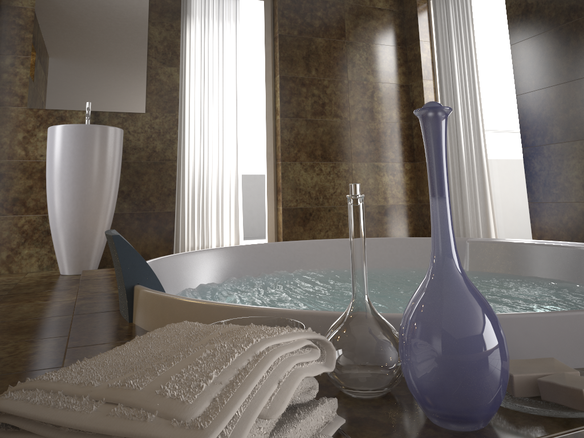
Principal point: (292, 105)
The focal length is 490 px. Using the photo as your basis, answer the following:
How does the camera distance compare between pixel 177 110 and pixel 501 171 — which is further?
pixel 501 171

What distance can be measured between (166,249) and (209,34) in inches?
65.0

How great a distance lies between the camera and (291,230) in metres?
3.85

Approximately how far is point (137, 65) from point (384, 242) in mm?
2213

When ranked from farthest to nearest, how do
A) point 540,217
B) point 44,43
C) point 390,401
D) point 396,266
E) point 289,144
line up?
point 289,144, point 44,43, point 540,217, point 396,266, point 390,401

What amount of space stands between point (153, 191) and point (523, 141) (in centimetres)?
257

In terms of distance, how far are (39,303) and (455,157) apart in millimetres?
2925

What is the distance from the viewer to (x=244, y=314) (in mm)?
923

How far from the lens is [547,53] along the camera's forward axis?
3129 mm

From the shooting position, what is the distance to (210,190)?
12.0 feet

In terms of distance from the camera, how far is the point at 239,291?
1.80 metres

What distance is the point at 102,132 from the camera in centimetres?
308

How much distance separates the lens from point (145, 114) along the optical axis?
3.61m

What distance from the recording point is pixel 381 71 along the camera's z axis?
444cm

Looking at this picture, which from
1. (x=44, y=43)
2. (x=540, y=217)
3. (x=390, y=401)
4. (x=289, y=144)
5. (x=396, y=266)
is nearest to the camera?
(x=390, y=401)

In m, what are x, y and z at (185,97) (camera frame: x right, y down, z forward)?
(-0.80, -0.06, 3.69)

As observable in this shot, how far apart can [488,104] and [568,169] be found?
1.35m

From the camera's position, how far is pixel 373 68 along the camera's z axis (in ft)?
14.5

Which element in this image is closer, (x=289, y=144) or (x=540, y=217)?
(x=540, y=217)

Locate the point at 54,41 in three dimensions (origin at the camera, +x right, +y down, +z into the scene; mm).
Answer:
(-1671, -452, 3467)

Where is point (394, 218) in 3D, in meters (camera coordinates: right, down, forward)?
(0.87, 0.96, 4.20)

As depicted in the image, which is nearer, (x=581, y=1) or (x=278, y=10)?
(x=581, y=1)

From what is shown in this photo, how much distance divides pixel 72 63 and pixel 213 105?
1038mm
